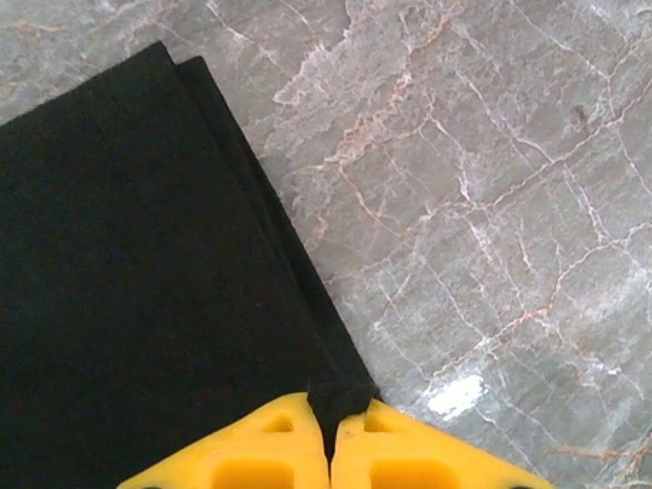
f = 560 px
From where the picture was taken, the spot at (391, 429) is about 0.080 metres away.
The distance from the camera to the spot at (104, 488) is 0.142 metres.
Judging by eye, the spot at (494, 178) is 0.158 metres from the camera.
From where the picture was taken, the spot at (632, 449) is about 0.172 metres away.
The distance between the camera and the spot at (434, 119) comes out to 0.154 metres.
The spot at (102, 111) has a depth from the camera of 0.139 metres.
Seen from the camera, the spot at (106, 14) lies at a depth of 0.139 metres.
